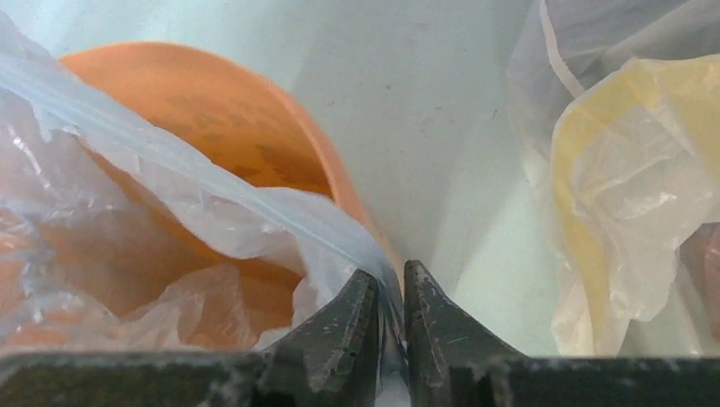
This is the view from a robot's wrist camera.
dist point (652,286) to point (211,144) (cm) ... 29.2
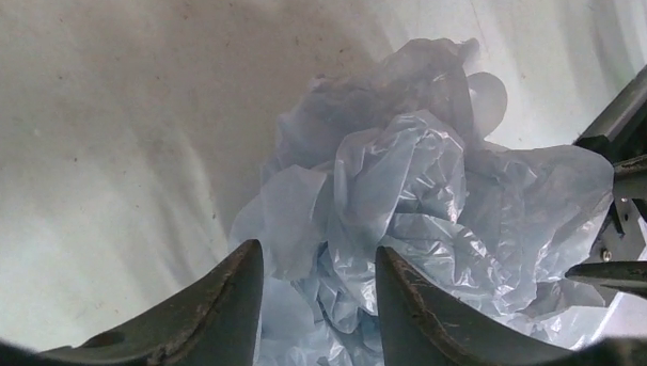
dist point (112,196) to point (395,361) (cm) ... 12.5
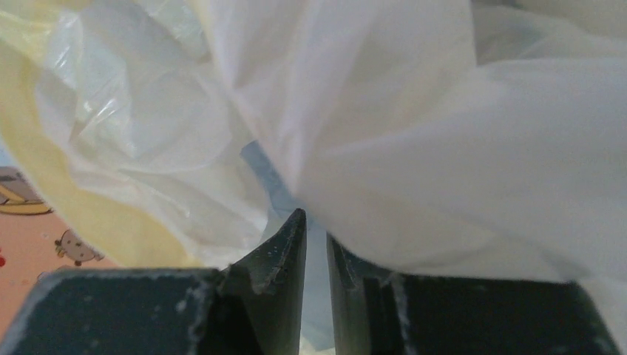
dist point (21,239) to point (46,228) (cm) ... 1.8
